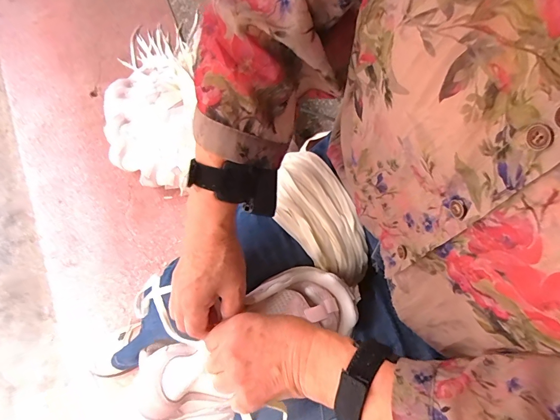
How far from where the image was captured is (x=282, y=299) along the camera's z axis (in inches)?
15.03

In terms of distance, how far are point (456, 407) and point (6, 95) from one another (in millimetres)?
1246

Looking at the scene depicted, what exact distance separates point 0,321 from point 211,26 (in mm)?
912

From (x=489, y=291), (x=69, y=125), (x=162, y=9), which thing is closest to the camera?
(x=489, y=291)

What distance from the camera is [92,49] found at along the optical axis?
1.045m

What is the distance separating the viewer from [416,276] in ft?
0.966

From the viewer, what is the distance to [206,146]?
30.1 centimetres

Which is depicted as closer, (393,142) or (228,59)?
(393,142)

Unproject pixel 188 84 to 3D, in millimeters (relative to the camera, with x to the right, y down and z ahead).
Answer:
(-222, -303, 876)

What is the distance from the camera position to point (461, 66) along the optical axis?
174 millimetres

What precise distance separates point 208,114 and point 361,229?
0.730 ft

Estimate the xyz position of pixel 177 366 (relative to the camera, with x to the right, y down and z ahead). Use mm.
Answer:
(-102, 155, 359)

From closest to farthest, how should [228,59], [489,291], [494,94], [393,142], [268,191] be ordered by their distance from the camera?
[494,94] < [489,291] < [393,142] < [228,59] < [268,191]

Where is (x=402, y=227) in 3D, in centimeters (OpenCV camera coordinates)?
(9.6, 1.3, 28.3)

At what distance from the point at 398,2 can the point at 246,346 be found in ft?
0.879

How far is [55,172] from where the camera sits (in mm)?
924

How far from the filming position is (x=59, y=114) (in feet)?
3.193

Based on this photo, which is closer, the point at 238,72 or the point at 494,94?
the point at 494,94

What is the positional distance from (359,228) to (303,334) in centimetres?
16.3

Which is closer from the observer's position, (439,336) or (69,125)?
(439,336)

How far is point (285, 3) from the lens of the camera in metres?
0.245

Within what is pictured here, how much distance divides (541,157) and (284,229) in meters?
0.281

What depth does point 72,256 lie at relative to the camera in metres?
0.858
